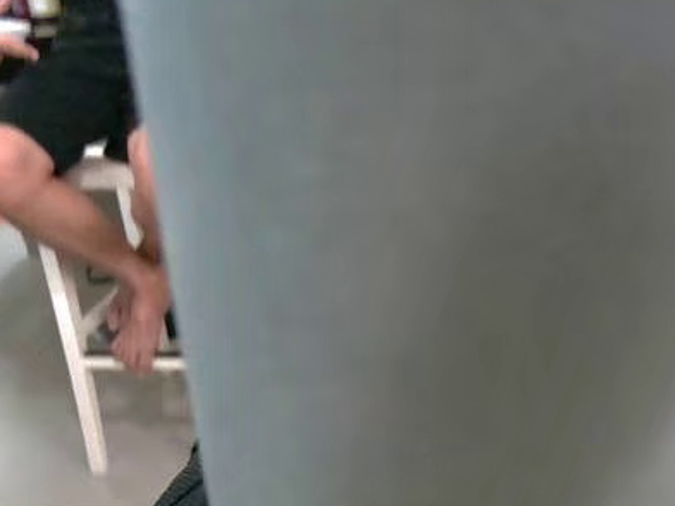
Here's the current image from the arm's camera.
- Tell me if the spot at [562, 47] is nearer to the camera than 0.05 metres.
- yes
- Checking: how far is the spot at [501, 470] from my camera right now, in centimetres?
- Somewhere near 4.6 centimetres.
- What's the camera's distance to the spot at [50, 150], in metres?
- Depth: 1.043 metres.
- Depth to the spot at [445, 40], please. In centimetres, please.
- Around 3.9 centimetres.
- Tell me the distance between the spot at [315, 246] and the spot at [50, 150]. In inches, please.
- Looks like 43.0 inches.
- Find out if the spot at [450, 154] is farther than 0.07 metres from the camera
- no
